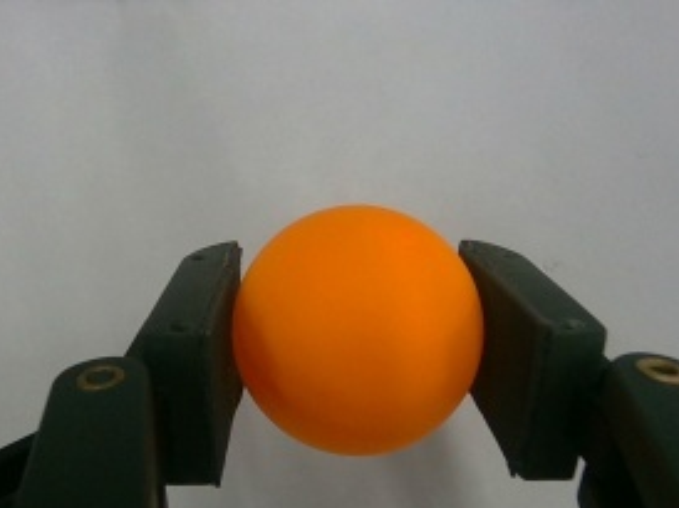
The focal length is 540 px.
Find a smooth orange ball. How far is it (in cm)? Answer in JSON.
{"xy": [358, 318], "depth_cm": 8.3}
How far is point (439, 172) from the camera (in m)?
0.15
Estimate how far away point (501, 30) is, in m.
0.16
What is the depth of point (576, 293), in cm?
14.2
